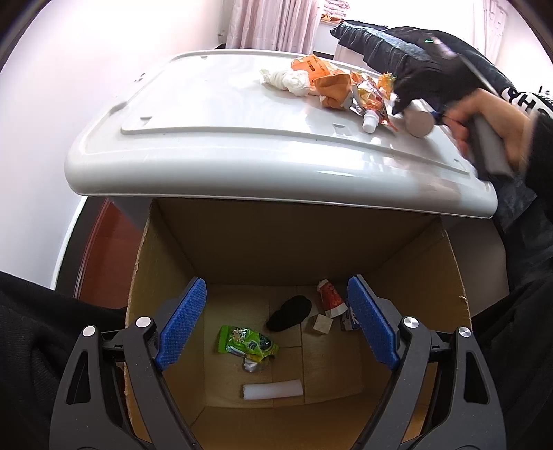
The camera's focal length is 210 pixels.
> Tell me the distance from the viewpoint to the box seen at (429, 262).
approx. 9.7 inches
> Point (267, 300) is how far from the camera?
approx. 16.8 inches
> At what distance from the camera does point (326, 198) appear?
approx. 6.7 inches
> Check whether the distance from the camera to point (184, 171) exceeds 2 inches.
yes
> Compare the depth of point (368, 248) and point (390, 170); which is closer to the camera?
point (390, 170)
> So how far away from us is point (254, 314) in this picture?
approx. 16.2 inches
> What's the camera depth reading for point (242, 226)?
approx. 9.2 inches
